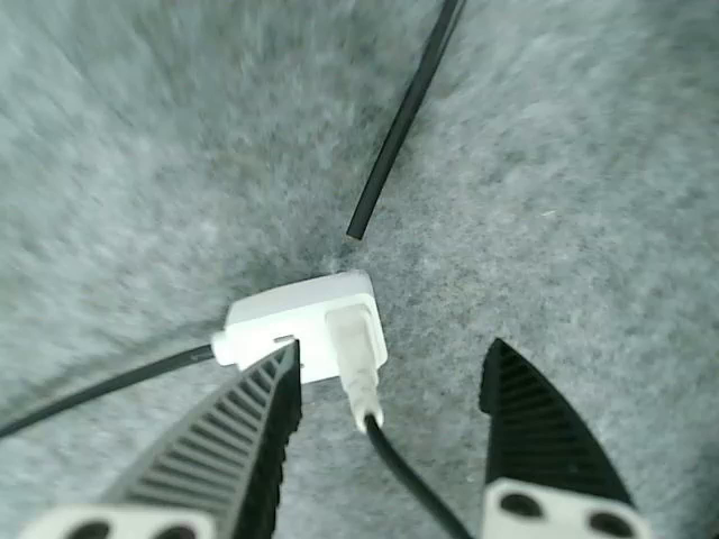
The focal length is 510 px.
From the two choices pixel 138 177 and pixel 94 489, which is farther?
pixel 94 489

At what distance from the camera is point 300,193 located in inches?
6.81

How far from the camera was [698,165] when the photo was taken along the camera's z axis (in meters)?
0.171

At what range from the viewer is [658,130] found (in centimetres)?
16.7

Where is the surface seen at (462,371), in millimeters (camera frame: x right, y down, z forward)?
(41, 39, 199)

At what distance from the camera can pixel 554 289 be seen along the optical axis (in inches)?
7.35

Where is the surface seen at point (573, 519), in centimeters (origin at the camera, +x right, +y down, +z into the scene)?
(3.1, 3.5, 7.2)

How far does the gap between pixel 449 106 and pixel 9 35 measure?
139mm

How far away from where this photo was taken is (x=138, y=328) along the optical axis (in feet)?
0.628

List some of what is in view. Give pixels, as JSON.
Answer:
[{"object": "filled socket", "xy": [353, 337]}]

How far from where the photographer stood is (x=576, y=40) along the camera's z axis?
0.156m

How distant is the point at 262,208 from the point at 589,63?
115 mm

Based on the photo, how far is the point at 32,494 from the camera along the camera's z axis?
0.221m

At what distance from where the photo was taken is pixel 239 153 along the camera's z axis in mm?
168

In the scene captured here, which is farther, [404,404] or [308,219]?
[404,404]

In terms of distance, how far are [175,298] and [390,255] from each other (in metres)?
0.080

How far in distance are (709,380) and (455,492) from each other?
0.112m

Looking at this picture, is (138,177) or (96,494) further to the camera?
(96,494)
